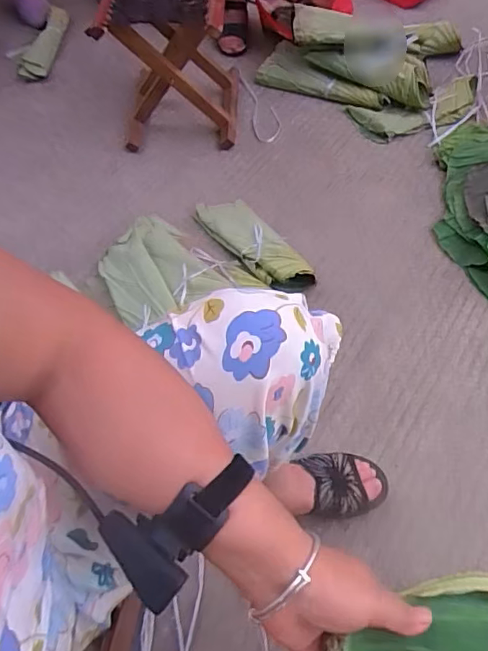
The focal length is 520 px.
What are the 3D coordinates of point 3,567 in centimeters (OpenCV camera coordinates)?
(-12.9, 13.0, 31.1)

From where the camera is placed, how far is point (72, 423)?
36.8 centimetres

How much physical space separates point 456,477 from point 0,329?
28.92 inches

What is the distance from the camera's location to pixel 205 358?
0.406 m

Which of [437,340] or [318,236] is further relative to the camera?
[318,236]

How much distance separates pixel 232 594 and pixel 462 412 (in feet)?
1.515

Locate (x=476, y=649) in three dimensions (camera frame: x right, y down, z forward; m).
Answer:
(0.179, 0.244, 0.406)

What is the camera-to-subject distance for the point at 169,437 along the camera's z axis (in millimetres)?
368

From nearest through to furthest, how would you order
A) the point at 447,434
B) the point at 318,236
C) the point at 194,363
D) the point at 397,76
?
the point at 194,363
the point at 447,434
the point at 318,236
the point at 397,76

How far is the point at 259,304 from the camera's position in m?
0.414

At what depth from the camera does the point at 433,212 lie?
1.101 meters

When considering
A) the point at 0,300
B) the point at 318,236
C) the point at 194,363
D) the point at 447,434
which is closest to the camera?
the point at 0,300

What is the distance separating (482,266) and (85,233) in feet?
2.887

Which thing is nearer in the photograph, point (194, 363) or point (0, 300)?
point (0, 300)

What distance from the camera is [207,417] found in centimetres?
39.0

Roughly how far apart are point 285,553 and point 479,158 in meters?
1.083

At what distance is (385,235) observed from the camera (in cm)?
109.6

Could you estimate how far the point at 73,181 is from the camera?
4.163ft

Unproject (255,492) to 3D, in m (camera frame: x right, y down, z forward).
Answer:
(0.010, 0.114, 0.372)

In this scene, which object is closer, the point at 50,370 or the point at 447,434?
the point at 50,370

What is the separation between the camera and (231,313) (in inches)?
16.18

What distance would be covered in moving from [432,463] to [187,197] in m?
0.786

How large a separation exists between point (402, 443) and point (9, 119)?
4.269ft
